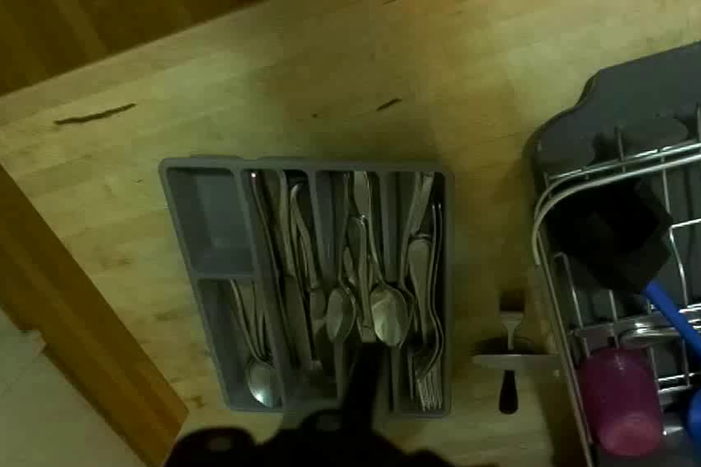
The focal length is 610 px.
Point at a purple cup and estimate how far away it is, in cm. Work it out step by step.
Location: (617, 386)
Endpoints: (607, 349), (633, 455)
Size in the image = sqrt((633 - 607)^2 + (455 - 349)^2) = 109 px
Physical size ≈ 10.0 cm
Distance = focal length * physical size / size in the image = 610 * 10.0 / 109 = 56.0 cm
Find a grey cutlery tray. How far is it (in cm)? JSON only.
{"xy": [220, 232], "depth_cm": 60.6}
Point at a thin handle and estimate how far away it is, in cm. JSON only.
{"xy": [507, 397], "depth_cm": 71.3}
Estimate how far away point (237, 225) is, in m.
0.600
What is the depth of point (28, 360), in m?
1.848
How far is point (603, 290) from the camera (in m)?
0.556
